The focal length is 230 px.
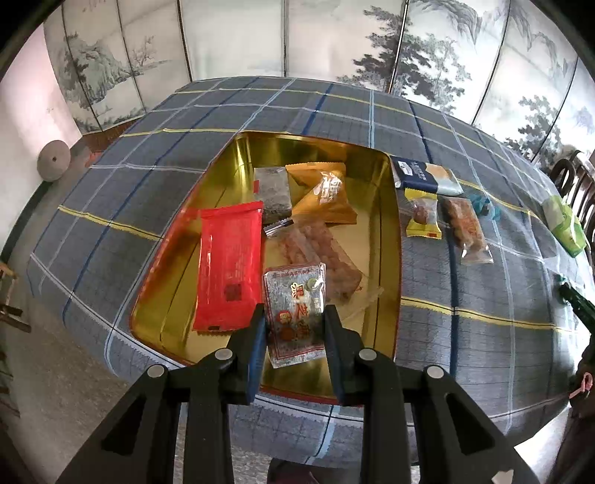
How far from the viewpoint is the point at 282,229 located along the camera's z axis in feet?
0.672

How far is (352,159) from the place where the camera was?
240 millimetres

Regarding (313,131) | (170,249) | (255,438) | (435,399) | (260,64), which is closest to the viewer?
(435,399)

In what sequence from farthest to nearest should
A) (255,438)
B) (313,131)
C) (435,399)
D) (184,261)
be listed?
(313,131) > (184,261) > (255,438) > (435,399)

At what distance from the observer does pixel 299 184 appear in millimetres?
226

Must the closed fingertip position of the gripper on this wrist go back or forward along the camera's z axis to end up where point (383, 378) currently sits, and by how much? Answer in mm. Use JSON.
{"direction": "back", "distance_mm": 66}

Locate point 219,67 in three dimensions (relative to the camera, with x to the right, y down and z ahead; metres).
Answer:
(-0.387, -0.925, 0.818)

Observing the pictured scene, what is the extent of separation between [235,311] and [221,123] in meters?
0.337

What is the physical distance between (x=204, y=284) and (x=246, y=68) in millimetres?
1146

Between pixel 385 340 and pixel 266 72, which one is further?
pixel 266 72

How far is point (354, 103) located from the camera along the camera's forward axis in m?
0.404

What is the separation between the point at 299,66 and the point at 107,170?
0.956 meters

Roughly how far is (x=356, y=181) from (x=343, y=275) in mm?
140

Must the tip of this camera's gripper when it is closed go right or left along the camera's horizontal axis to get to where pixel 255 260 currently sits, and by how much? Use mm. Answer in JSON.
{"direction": "left", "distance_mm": 33}

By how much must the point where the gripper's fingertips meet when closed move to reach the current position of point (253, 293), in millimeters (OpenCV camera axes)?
(-33, -4, 42)

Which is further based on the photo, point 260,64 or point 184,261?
point 260,64

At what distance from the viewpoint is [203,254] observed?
0.615 feet

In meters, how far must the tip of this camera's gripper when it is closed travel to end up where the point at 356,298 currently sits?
0.063

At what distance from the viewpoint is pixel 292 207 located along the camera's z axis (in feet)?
0.693

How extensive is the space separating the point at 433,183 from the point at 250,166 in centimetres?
23.7

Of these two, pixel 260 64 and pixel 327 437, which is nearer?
pixel 327 437

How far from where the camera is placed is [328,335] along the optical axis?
0.097 m

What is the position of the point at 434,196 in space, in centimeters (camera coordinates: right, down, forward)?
(16.5, -6.7, 23.1)

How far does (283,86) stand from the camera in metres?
0.449

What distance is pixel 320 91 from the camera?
435 mm

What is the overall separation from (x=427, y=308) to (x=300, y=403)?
13.7 centimetres

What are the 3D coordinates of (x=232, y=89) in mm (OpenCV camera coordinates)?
(-158, -406, 449)
